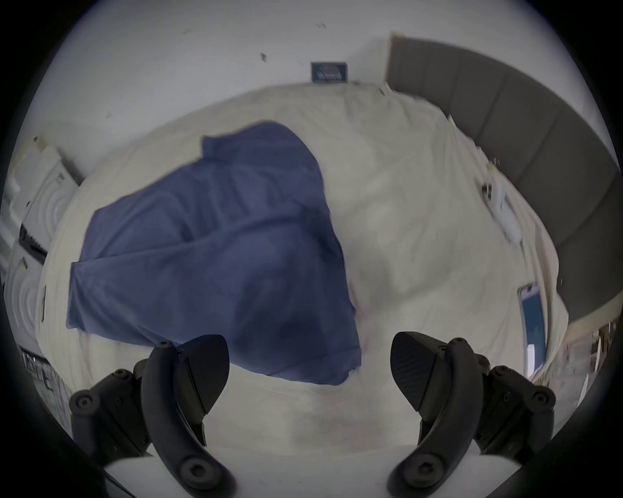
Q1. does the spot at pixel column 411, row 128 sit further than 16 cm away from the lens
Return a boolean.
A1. true

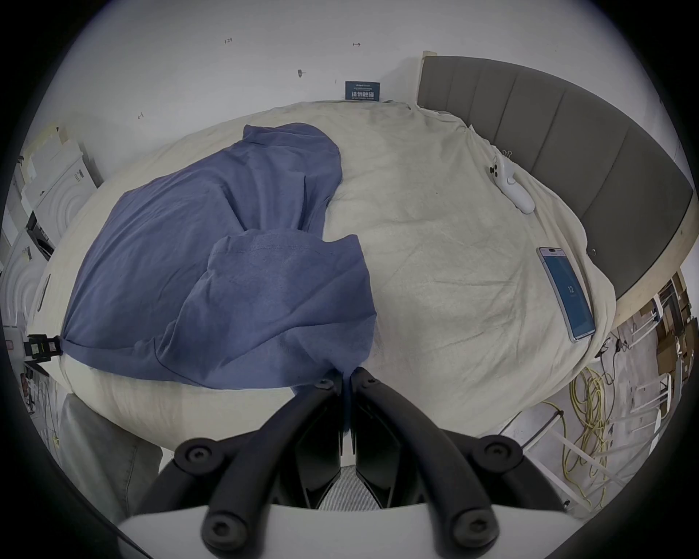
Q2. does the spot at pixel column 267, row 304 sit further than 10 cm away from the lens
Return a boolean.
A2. true

